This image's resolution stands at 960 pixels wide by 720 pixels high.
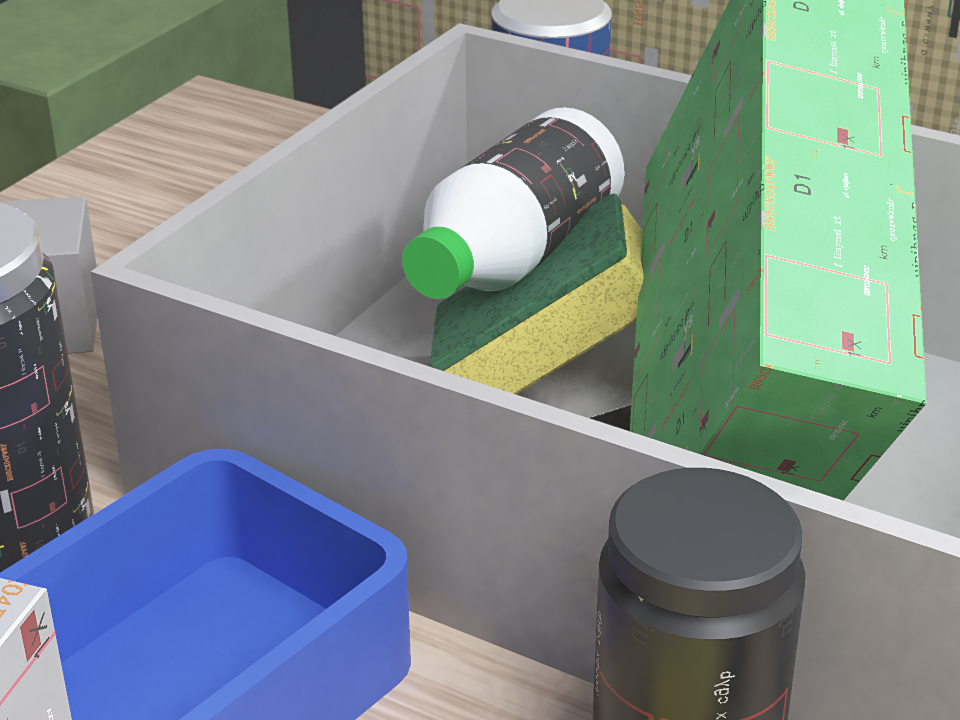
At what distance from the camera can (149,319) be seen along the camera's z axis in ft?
2.352

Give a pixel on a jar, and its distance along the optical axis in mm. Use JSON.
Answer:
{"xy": [698, 600], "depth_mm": 546}

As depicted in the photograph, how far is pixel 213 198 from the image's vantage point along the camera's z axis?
0.773m

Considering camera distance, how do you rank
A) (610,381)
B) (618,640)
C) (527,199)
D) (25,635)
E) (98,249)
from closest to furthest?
(25,635), (618,640), (527,199), (610,381), (98,249)

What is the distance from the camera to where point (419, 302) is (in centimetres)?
92.1

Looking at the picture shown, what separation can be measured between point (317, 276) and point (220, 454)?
164mm

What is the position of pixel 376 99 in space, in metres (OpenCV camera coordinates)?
(-0.052, -0.130, 0.865)

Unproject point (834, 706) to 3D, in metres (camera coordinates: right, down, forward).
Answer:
(0.128, 0.125, 0.627)

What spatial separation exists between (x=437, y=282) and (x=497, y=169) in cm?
6.4

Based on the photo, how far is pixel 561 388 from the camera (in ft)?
2.799

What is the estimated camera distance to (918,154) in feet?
2.708

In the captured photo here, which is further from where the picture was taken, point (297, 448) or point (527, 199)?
point (527, 199)

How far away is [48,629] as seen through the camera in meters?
0.475

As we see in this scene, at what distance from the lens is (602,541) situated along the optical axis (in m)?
0.646

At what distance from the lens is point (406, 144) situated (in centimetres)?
90.4

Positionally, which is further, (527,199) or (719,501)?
(527,199)

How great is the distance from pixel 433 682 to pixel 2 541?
0.621 feet

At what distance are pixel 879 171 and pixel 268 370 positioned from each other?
0.250 m

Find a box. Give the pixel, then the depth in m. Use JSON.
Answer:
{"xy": [785, 248], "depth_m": 0.612}
